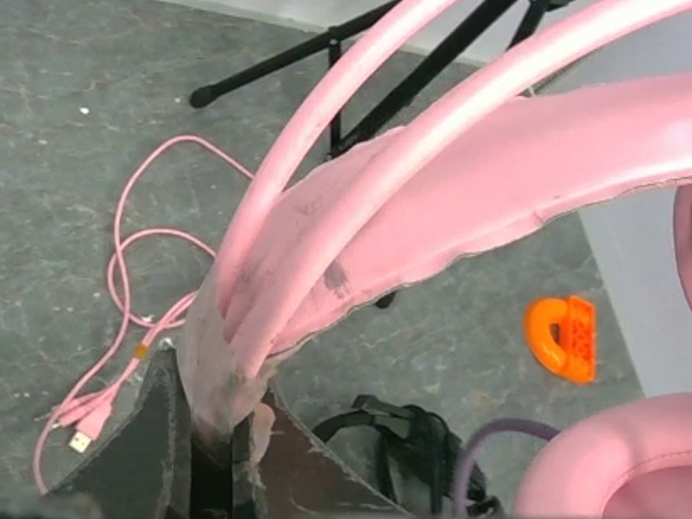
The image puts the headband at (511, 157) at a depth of 110 millimeters.
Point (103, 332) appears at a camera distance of 558 millimeters.
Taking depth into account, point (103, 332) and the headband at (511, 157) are 503 millimeters apart.
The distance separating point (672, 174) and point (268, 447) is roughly 69 millimeters.
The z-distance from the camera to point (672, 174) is 112 millimeters.
